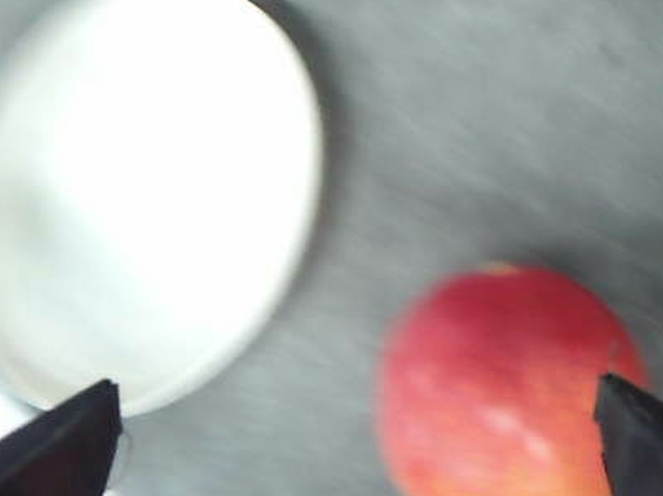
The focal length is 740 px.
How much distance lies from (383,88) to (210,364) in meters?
0.135

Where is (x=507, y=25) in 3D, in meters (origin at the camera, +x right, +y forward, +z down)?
(0.069, 0.289, -0.088)

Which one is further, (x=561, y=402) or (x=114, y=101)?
(x=114, y=101)

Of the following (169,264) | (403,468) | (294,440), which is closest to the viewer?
(403,468)

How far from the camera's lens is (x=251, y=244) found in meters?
0.325

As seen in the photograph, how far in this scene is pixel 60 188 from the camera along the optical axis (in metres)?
0.385

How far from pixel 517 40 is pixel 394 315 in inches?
4.64

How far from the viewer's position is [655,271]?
249mm

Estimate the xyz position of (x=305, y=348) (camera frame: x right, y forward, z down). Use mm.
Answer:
(-10, 308, 41)

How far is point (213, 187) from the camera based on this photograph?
0.341 meters

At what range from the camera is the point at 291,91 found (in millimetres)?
320

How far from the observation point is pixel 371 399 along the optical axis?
11.45 inches

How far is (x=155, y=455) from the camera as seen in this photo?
0.335 metres

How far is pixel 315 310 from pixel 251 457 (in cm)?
6.6

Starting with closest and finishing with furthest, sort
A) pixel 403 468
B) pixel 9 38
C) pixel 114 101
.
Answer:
1. pixel 403 468
2. pixel 114 101
3. pixel 9 38

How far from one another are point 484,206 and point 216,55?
151mm

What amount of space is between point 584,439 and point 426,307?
0.060 m

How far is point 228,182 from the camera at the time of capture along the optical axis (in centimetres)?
33.7

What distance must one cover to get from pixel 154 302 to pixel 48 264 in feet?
0.223

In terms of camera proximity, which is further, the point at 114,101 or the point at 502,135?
the point at 114,101

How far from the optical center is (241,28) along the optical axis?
0.335 metres

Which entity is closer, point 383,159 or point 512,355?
point 512,355

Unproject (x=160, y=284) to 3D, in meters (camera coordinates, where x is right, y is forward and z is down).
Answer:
(-0.078, 0.344, 0.016)
